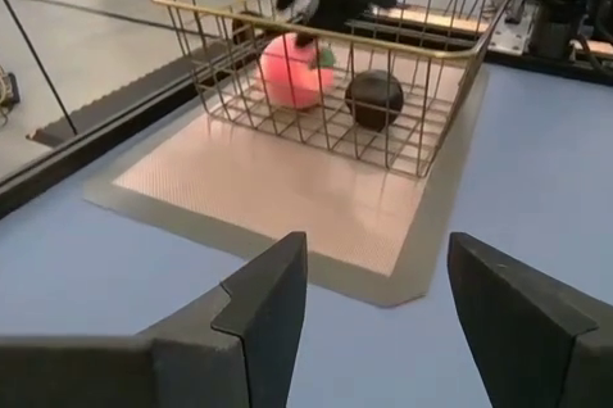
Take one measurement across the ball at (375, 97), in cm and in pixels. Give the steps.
Real span ≈ 5.6 cm
Edge pixels: (354, 119), (395, 78)
Apparent span = √((395 − 354)² + (119 − 78)²) = 58 px
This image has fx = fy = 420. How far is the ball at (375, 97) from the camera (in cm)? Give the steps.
Distance = focal length × real span ÷ apparent span = 420 × 5.6 ÷ 58 = 40.6 cm
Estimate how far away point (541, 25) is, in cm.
53.9
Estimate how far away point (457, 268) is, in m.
0.097
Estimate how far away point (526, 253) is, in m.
0.304
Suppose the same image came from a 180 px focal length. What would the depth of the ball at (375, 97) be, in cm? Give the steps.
Distance = focal length × real span ÷ apparent span = 180 × 5.6 ÷ 58 = 17.4 cm
